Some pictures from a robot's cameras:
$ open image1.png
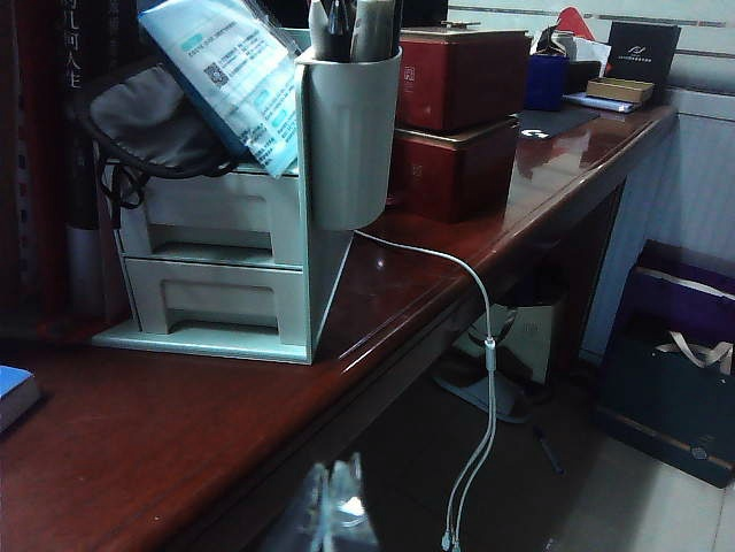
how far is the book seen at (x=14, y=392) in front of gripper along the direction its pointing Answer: approx. 0.150 m
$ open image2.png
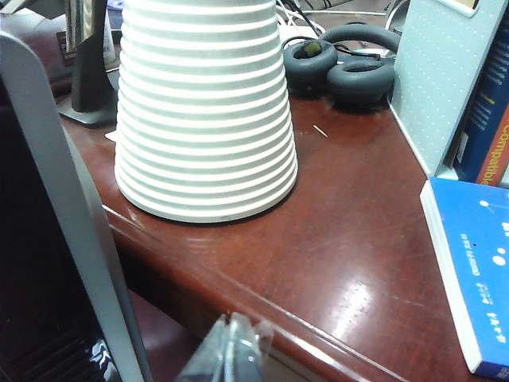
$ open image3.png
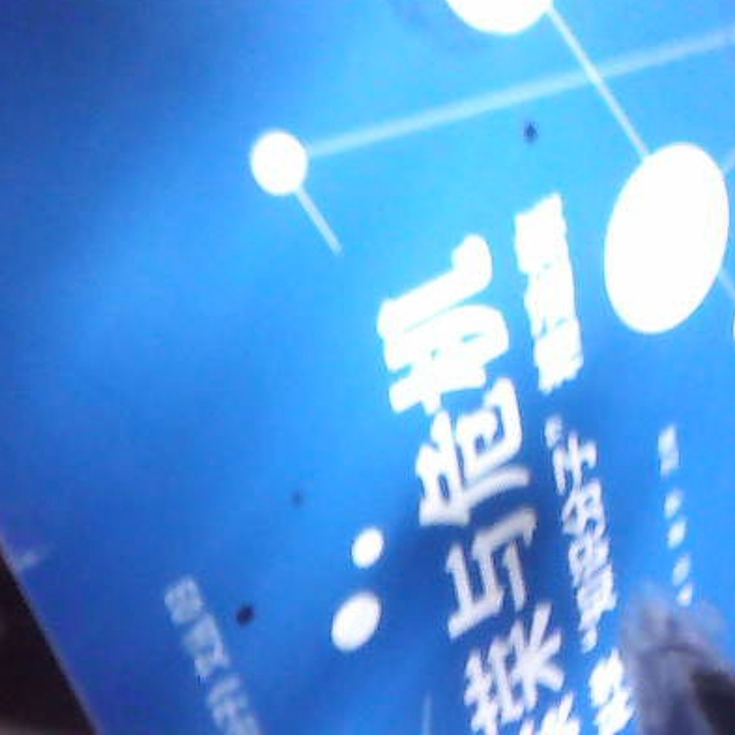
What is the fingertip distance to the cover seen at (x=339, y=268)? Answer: approx. 0.040 m
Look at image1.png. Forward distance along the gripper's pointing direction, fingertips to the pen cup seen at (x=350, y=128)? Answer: approx. 0.226 m
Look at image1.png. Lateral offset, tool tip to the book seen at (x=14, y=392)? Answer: 0.197 m left
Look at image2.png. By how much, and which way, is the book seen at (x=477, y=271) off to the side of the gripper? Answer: 0.151 m right
